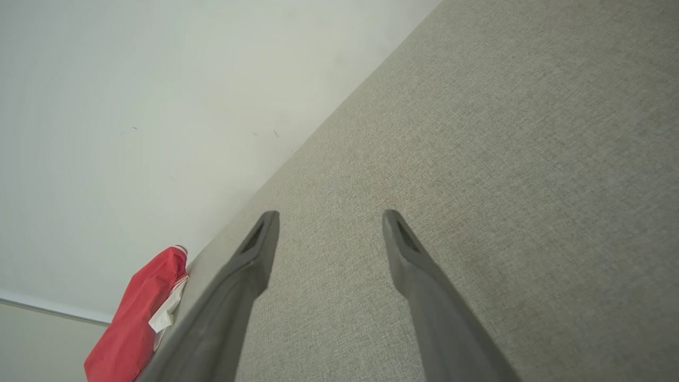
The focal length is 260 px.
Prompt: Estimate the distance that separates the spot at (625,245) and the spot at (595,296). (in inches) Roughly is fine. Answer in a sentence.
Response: In the real scene, the spot at (625,245) and the spot at (595,296) are separated by 1 inch, point to point.

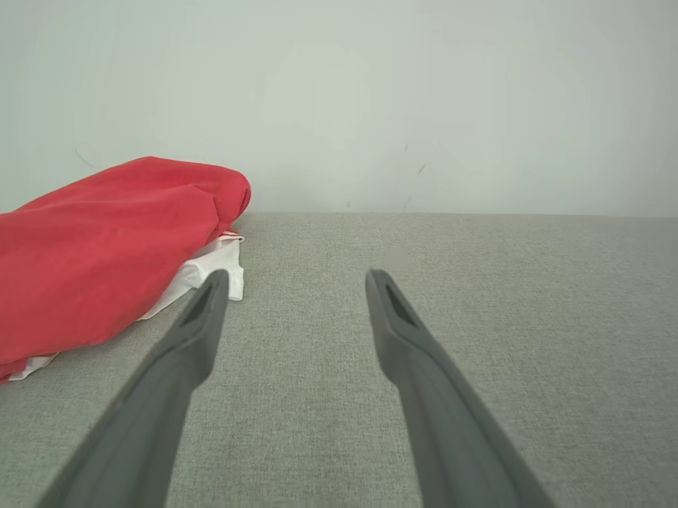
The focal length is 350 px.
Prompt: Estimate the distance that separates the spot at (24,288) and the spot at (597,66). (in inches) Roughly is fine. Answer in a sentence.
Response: In the real scene, the spot at (24,288) and the spot at (597,66) are separated by 28 inches, point to point.

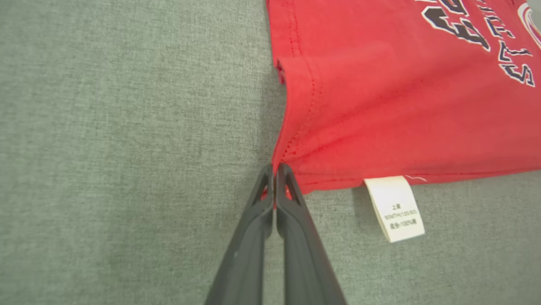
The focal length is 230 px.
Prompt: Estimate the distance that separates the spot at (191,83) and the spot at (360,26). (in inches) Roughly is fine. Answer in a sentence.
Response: In the real scene, the spot at (191,83) and the spot at (360,26) are separated by 5 inches, point to point.

